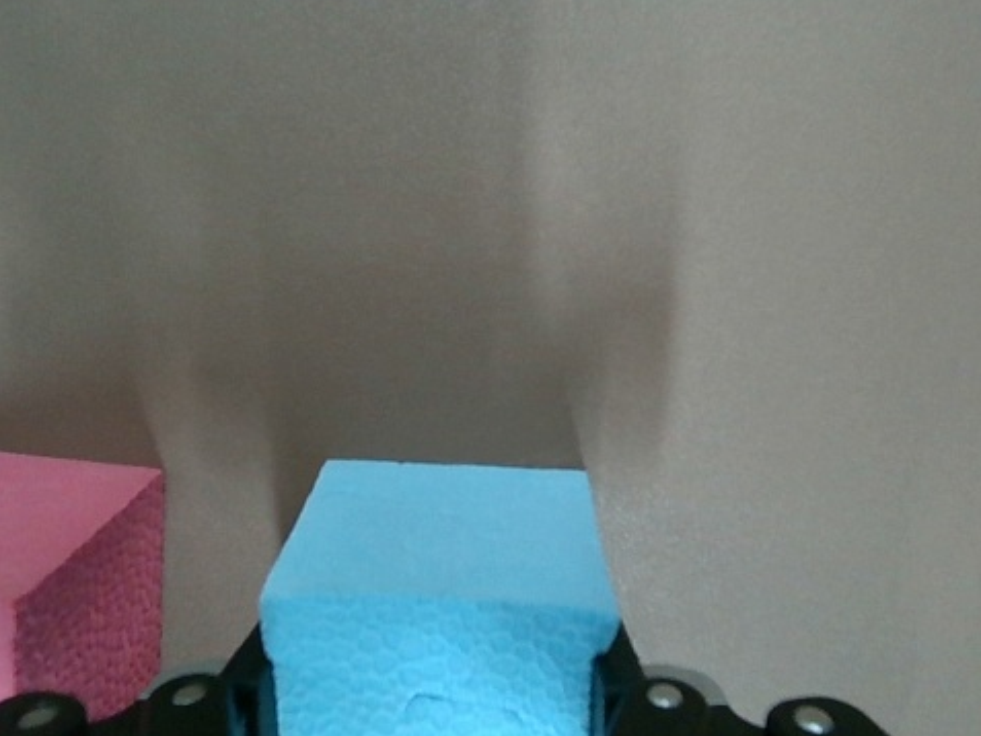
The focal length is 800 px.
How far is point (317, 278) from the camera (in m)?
0.17
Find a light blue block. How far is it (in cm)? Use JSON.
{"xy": [441, 609], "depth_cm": 12.1}
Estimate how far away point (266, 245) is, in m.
0.17
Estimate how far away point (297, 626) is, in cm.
12.2
